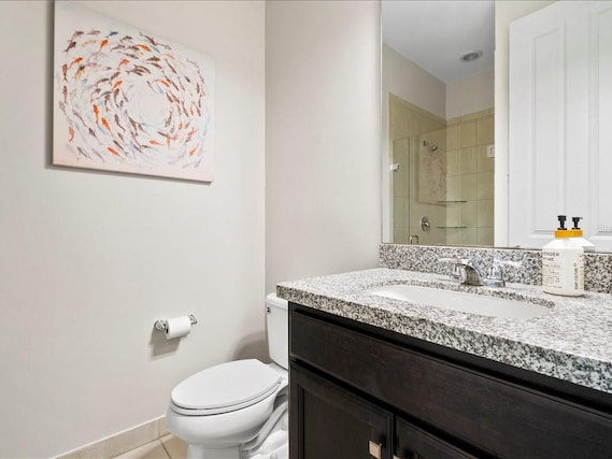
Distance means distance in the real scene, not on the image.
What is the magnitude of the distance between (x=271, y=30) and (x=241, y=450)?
2.19m

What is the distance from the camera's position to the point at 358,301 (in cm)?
72

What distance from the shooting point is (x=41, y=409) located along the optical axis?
1.28 m

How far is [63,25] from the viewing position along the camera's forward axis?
4.32 ft

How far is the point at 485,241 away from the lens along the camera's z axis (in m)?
1.08

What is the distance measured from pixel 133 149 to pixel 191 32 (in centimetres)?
72

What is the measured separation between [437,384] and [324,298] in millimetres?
306

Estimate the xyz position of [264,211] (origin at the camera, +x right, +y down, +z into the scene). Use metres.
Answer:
(-0.26, -0.11, 1.99)

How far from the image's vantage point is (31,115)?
1.27 metres

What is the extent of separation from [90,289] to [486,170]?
5.34ft

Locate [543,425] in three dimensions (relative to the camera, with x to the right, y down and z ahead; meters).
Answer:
(0.33, 0.27, 0.45)

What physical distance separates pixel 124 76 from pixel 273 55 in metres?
0.86

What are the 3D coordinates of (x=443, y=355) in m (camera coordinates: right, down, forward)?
(0.24, 0.22, 0.57)

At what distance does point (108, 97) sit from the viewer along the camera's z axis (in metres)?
1.41

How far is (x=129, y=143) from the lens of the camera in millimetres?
1473

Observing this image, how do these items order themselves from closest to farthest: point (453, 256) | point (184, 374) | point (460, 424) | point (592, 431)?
point (592, 431), point (460, 424), point (453, 256), point (184, 374)

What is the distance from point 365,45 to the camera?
4.75 ft

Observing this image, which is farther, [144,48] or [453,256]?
[144,48]

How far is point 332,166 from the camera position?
5.16 ft

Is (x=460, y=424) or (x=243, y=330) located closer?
(x=460, y=424)

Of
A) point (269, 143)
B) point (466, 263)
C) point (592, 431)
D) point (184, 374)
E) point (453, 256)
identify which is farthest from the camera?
point (269, 143)

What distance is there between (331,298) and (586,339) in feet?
1.50

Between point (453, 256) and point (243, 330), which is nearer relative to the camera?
point (453, 256)
